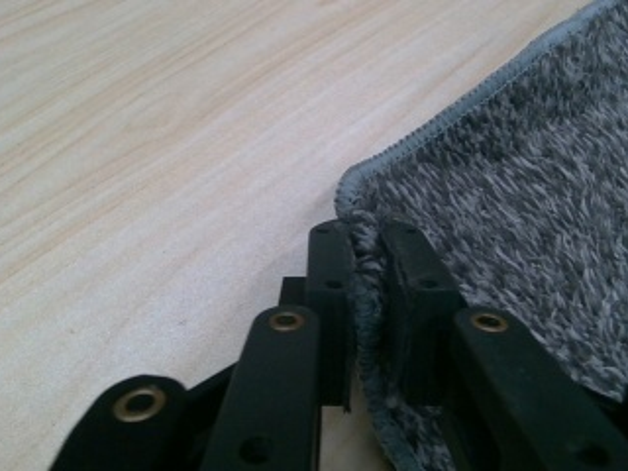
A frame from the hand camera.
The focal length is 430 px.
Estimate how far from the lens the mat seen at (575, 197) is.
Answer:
10.4 cm
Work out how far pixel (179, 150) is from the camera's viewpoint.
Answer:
13.5 cm
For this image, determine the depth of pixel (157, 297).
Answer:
11.6 cm
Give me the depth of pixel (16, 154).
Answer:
13.8 cm
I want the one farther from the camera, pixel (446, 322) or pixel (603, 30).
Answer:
pixel (603, 30)
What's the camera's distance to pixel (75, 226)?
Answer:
12.6 cm
